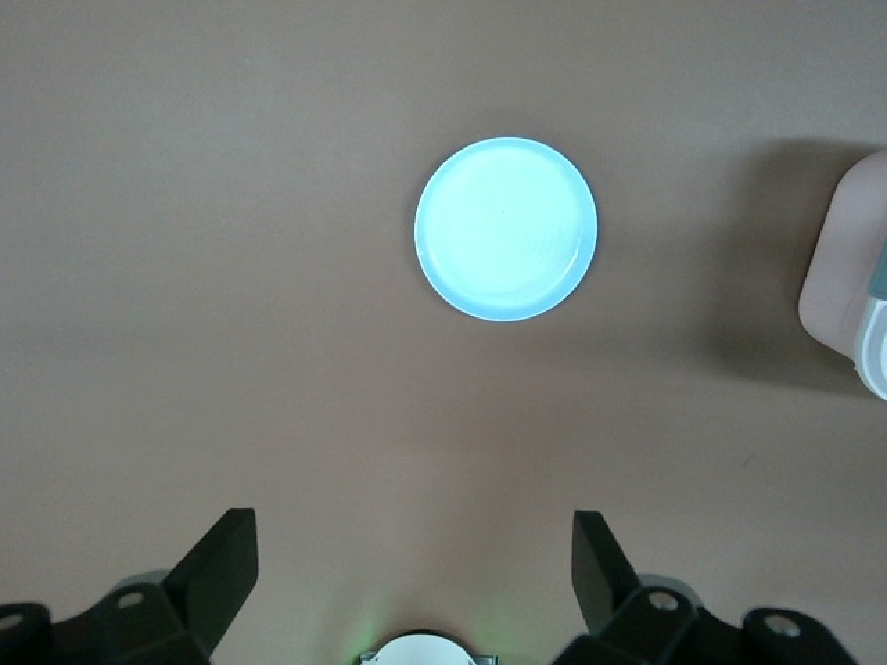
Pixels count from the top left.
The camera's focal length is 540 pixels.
**Question:** Planning a pinch grasp on the blue plate: how wide is it?
**Answer:** 18.5 cm

